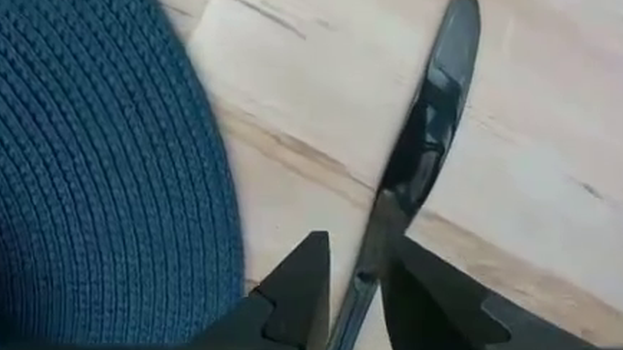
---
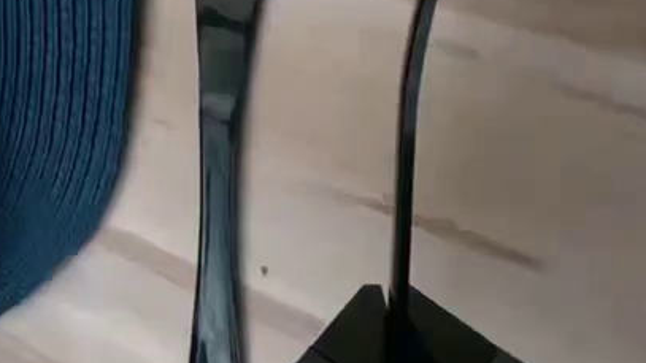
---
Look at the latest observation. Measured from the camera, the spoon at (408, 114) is 11.4 centimetres away.
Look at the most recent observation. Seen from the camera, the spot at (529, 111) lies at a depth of 10.3 centimetres.
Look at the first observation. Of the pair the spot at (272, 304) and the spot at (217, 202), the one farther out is the spot at (217, 202).
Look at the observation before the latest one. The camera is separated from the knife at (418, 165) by 18.2 centimetres.
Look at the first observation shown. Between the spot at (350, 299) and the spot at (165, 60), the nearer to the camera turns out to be the spot at (165, 60).
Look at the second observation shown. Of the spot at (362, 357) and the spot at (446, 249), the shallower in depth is the spot at (362, 357).
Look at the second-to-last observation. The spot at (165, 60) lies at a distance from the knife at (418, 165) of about 10.2 centimetres.
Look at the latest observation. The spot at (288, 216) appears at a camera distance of 13.7 centimetres.
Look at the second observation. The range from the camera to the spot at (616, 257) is 10.7 centimetres.
